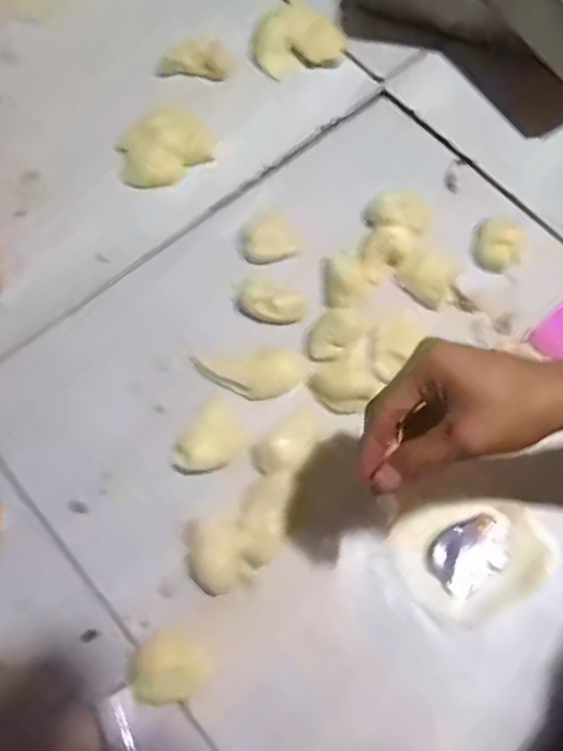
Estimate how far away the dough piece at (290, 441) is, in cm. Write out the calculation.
Edges: (259, 471), (318, 419)
Real span ≈ 6.0 cm
Span in the image = √((318 - 259)² + (471 - 419)²) = 79 px
Focal length ≈ 610 px
Depth = focal length × real span / span in the image = 610 × 6.0 / 79 = 46.3 cm
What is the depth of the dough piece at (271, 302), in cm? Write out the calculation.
Edges: (237, 289), (304, 316)
Real span ≈ 6.1 cm
Span in the image = √((304 - 237)² + (316 - 289)²) = 72 px
Depth = focal length × real span / span in the image = 610 × 6.1 / 72 = 51.7 cm
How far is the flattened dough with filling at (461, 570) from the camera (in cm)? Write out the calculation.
Edges: (390, 557), (559, 557)
Real span ≈ 12.8 cm
Span in the image = 559 - 390 = 169 px
Depth = focal length × real span / span in the image = 610 × 12.8 / 169 = 46.2 cm
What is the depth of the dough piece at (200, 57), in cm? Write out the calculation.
Edges: (160, 59), (234, 66)
Real span ≈ 7.3 cm
Span in the image = √((234 - 160)² + (66 - 59)²) = 74 px
Depth = focal length × real span / span in the image = 610 × 7.3 / 74 = 60.2 cm
